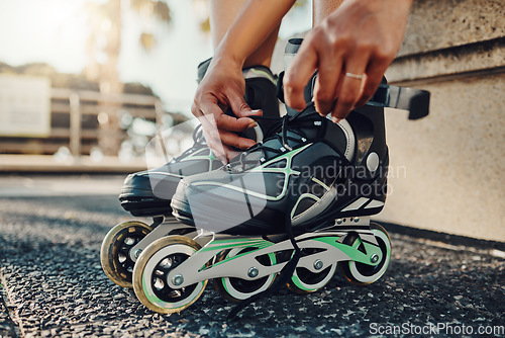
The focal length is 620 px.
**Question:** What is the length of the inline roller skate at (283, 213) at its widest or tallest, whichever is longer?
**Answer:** 0.360 m

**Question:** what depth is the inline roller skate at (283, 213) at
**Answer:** 0.629 m

